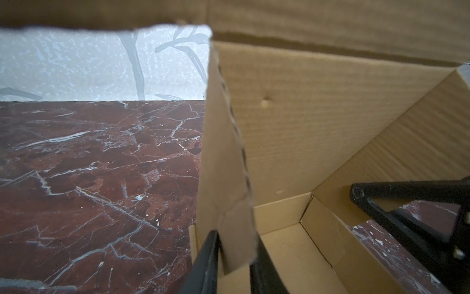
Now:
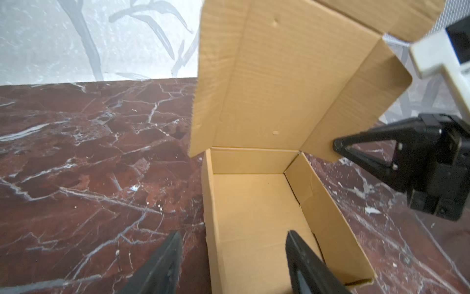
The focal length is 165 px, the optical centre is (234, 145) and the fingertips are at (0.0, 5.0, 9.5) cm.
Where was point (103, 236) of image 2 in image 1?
[94, 242]
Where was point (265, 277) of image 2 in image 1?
out of view
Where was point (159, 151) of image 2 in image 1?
[173, 164]
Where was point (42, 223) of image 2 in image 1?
[49, 218]
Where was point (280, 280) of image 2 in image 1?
out of view
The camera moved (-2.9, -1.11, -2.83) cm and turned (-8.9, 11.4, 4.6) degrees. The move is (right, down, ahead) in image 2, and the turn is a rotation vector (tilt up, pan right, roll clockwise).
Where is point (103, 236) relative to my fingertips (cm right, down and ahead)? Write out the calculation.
Match in image 1: (94, 242)
Lens distortion: small
With the camera's turn undone = (94, 242) rotated by (8.9, -11.4, -4.6) degrees = (52, 239)
Disparity in x = 52 - 103 = -51 px
Pixels from centre = 52 - 234 = -182 px
Depth = (focal length × move right - pixels from centre × move ahead) / disparity = (165 × (-2.9) - (-182) × (-2.83)) / (-51) = (-478.5 - 515.06) / (-51) = -993.56 / (-51) = 19.5 cm
Right of the camera ≈ -15.5 cm
Down from the camera ≈ 10.0 cm
From the fingertips = (right, down, depth) - fingertips = (-15.5, 10.0, 19.5) - (0.0, 5.0, 9.5) = (-15.5, 5.0, 10.0) cm
Between the fingers? no
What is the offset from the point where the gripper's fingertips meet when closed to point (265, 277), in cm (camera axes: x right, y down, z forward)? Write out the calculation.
Match in image 1: out of view, so can't triangulate
Estimated depth ≈ 17.8 cm
Right of the camera ≈ 3.4 cm
Down from the camera ≈ 13.3 cm
From the fingertips = (right, down, depth) - fingertips = (3.4, 13.3, 17.8) - (0.0, 5.0, 9.5) = (3.4, 8.3, 8.3) cm
Between the fingers? no
